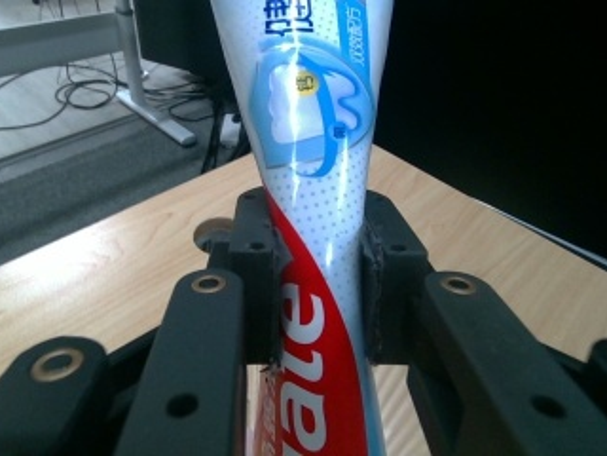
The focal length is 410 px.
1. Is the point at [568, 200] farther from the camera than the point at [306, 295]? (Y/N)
Y
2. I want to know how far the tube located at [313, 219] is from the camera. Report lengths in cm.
roughly 8.9 cm
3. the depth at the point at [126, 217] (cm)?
roughly 37.5 cm
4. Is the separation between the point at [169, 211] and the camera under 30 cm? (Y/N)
N
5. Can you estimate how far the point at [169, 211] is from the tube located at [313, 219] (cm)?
roughly 32.7 cm
